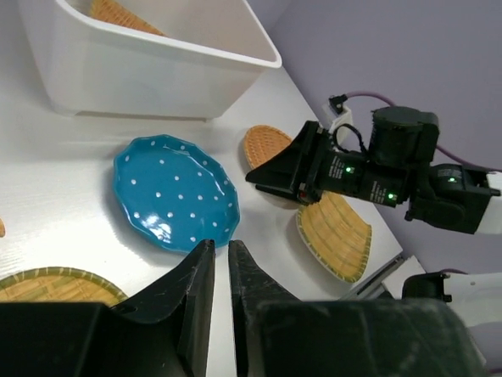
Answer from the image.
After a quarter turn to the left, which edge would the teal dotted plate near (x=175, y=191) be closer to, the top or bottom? Bottom.
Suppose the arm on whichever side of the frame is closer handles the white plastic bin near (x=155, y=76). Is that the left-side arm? Yes.
